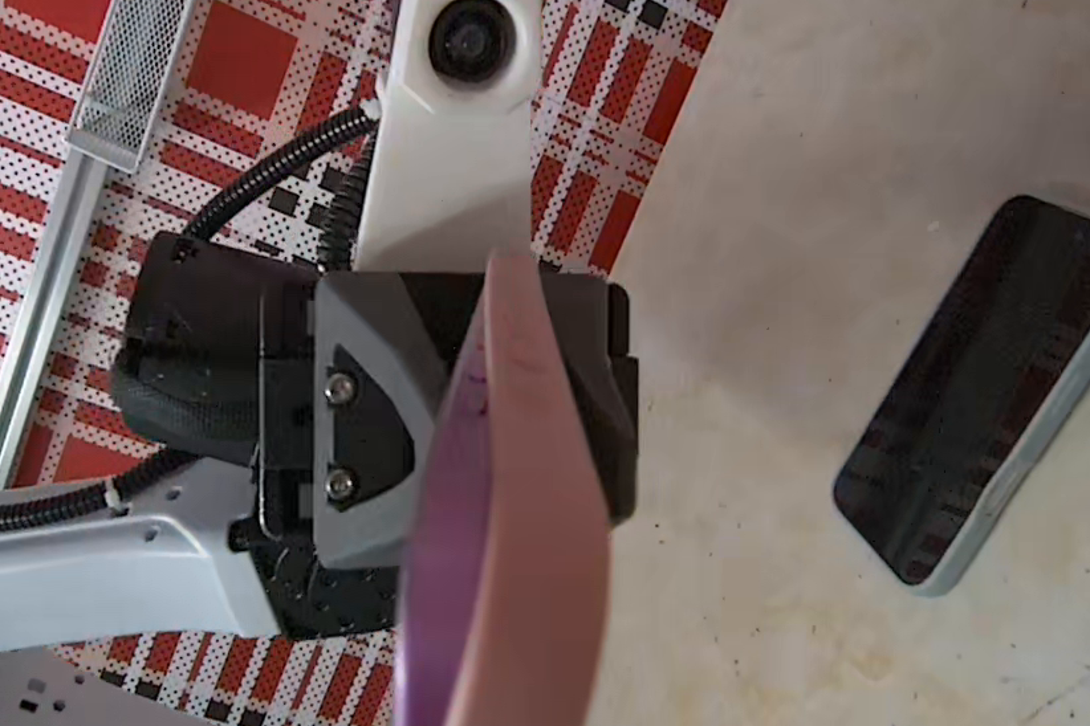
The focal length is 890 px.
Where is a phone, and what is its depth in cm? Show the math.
Pixel: (1056, 280)
Edges: (920, 336), (1058, 426)
Apparent span = sqrt((1058 - 920)**2 + (426 - 336)**2) = 165 px
Physical span ~ 6.7 cm
Depth = focal length * physical span / apparent span = 890 * 6.7 / 165 = 36.1 cm
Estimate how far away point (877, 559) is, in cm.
38.6
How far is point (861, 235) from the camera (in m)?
0.463
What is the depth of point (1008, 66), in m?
0.406
